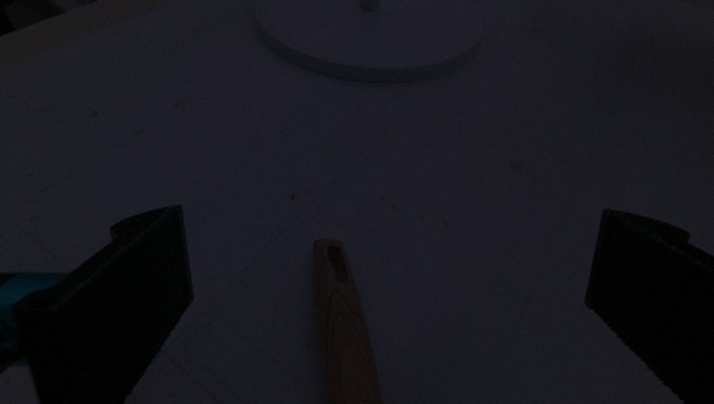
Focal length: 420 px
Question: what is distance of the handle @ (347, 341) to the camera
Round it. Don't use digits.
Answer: seven inches

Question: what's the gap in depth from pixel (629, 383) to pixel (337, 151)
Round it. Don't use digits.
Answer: three inches

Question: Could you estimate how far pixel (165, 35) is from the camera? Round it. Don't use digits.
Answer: fourteen inches

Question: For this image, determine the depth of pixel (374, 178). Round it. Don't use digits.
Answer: ten inches

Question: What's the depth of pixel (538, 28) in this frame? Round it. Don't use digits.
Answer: sixteen inches

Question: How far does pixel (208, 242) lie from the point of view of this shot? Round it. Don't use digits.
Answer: nine inches

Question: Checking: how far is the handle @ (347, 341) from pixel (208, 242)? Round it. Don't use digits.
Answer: four inches

